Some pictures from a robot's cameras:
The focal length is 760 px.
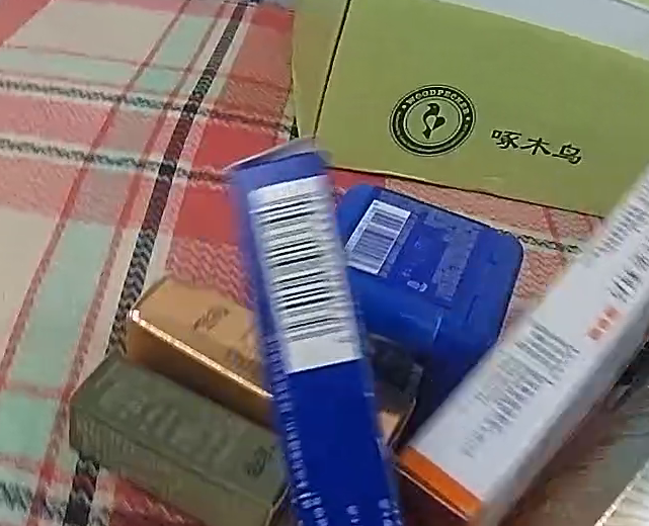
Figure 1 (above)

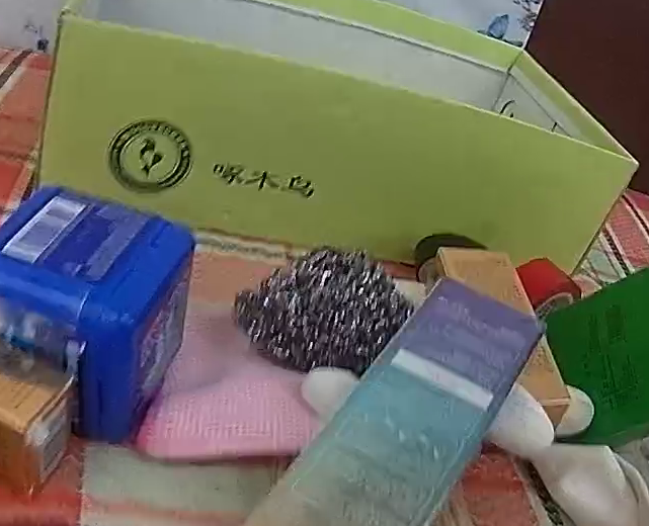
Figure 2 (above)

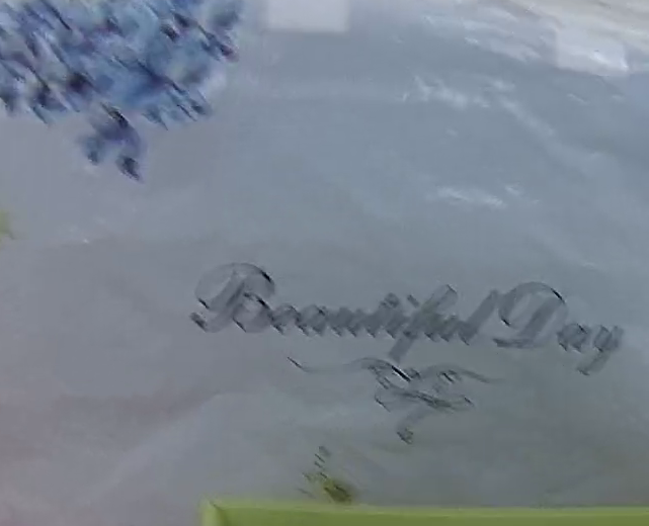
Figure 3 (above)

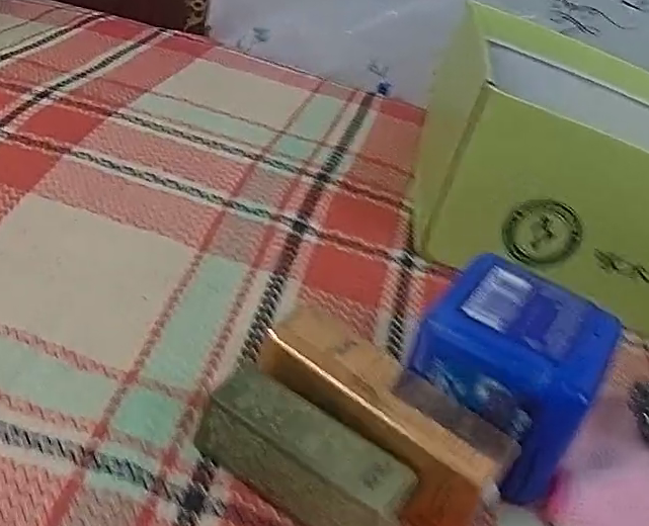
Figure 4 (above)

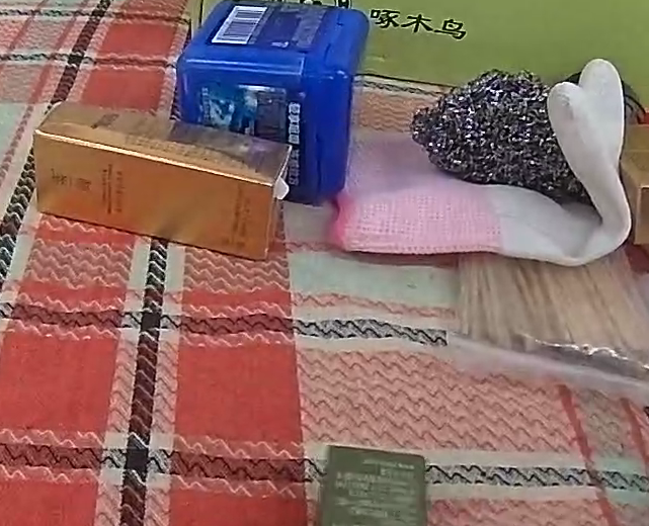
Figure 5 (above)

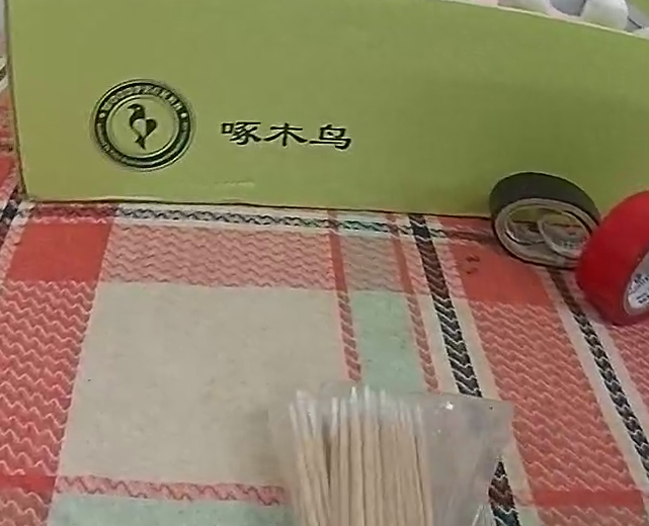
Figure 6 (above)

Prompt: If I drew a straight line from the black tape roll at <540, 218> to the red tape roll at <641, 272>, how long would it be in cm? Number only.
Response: 4.4

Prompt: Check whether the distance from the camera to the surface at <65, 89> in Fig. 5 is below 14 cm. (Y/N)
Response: N

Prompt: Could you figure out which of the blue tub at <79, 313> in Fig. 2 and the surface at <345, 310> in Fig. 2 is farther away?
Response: surface at <345, 310> in Fig. 2

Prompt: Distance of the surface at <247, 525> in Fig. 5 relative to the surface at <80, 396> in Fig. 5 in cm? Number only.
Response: 5.6

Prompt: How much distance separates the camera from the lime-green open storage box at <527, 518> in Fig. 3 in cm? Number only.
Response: 23.2

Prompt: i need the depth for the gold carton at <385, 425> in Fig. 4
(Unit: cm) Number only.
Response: 21.0

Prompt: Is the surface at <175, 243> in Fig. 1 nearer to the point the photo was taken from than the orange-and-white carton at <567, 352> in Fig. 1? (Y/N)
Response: N

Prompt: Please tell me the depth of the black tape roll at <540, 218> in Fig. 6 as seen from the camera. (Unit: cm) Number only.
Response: 26.8

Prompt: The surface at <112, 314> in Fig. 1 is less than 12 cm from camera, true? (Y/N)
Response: N

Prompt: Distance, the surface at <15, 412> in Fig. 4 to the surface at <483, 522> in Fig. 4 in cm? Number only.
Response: 14.7

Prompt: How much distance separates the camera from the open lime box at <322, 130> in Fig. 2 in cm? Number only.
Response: 31.6

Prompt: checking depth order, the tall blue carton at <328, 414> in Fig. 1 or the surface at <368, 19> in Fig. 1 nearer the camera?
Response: tall blue carton at <328, 414> in Fig. 1

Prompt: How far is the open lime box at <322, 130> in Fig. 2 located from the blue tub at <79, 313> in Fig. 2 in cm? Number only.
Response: 15.4

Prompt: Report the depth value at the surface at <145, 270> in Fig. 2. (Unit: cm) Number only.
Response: 21.2

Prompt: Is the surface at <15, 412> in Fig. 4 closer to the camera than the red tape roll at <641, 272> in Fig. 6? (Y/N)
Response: Y

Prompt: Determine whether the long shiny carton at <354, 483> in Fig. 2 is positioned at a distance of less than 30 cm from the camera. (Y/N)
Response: Y

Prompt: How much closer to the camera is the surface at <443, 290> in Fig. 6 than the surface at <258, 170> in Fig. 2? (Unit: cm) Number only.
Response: 7.2

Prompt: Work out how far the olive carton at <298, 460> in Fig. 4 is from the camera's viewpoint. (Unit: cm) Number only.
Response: 19.8

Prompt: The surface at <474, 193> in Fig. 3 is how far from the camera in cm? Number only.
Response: 28.0

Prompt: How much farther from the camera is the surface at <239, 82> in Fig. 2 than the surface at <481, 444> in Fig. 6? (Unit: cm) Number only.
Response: 11.9

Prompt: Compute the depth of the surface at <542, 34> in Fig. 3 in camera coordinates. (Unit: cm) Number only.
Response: 26.9

